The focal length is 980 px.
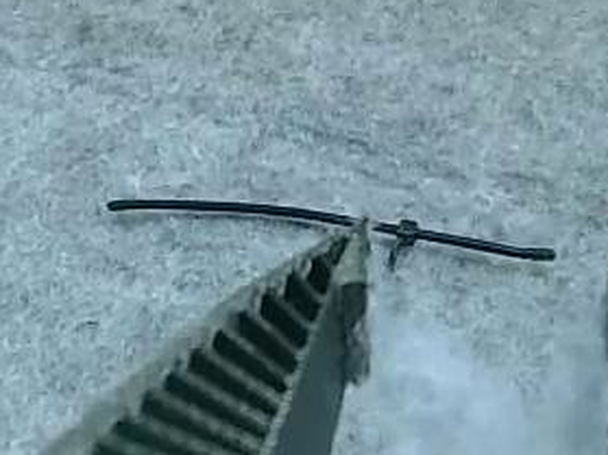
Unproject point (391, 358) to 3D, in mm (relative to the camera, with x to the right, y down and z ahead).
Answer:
(19, 29, 221)

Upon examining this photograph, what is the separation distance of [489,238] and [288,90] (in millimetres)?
68

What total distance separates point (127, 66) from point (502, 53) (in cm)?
10.2

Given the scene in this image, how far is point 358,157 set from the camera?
0.245 metres

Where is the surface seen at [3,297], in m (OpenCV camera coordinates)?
(-0.072, 0.016, 0.250)

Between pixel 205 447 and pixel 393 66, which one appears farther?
pixel 393 66

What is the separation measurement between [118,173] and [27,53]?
0.052 meters

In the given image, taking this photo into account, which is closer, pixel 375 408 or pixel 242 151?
pixel 375 408

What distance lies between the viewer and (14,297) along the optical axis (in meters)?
0.249

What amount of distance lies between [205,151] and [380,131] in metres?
0.045

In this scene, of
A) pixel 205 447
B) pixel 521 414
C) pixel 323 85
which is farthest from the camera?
pixel 323 85

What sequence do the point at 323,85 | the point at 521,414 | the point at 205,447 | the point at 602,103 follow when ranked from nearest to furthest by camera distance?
the point at 205,447 → the point at 521,414 → the point at 602,103 → the point at 323,85

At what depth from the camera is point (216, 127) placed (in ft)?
0.845

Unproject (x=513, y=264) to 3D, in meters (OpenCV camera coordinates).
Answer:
(0.048, 0.009, 0.224)

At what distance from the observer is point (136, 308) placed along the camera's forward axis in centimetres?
24.1

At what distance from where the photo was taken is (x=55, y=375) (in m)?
0.238

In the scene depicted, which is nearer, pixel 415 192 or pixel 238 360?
pixel 238 360

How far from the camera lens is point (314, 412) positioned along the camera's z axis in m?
0.118

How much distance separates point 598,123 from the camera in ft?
0.767

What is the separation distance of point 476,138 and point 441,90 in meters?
0.017

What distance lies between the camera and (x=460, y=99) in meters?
0.245

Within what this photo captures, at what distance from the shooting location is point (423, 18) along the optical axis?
25.8cm

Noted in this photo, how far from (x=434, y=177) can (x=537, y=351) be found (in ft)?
0.161
